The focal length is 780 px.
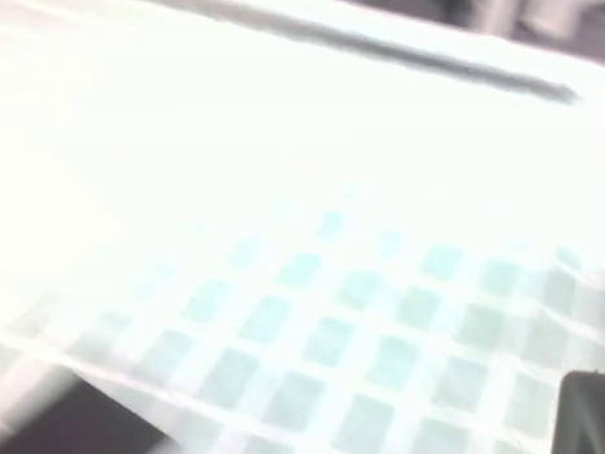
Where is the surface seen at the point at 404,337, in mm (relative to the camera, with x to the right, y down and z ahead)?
(54, 59, 415)

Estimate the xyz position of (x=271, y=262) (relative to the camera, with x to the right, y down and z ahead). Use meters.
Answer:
(-0.017, 0.020, 0.443)

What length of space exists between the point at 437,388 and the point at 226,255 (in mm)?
138

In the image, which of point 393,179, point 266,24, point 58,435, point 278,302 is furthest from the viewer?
point 266,24

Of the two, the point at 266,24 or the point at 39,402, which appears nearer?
the point at 39,402

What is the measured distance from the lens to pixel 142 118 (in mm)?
526

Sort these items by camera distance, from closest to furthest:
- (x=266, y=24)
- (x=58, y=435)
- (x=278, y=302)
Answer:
(x=58, y=435), (x=278, y=302), (x=266, y=24)

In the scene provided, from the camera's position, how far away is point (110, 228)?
0.45 meters

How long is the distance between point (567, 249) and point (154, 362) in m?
0.26

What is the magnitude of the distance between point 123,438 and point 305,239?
160 mm

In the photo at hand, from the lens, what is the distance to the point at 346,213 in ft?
1.57

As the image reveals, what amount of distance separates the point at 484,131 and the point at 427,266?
5.67 inches

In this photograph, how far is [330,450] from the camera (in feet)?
1.19

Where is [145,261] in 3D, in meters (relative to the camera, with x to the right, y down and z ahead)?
(-0.086, 0.019, 0.434)

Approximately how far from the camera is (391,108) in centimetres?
56.1

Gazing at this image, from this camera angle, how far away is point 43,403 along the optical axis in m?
0.36

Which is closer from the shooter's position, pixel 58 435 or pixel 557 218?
pixel 58 435

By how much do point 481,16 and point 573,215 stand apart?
5.387 ft

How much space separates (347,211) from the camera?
47.9cm

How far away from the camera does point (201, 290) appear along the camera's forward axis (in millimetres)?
423

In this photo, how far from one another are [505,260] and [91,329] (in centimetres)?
23.7

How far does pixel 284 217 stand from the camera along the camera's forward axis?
18.52 inches

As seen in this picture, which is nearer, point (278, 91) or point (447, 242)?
point (447, 242)
